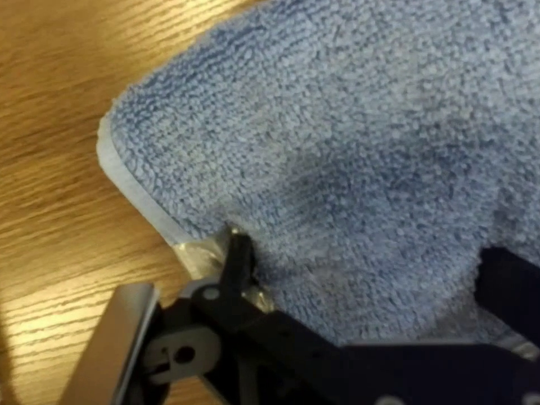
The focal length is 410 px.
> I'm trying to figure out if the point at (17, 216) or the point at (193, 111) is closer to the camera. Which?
the point at (193, 111)
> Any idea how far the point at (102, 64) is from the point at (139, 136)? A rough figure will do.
around 4 centimetres
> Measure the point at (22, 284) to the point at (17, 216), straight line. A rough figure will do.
around 3 centimetres
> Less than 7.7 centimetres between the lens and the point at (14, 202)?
no
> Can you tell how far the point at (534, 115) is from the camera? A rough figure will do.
around 12 centimetres
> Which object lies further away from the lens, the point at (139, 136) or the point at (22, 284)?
the point at (22, 284)
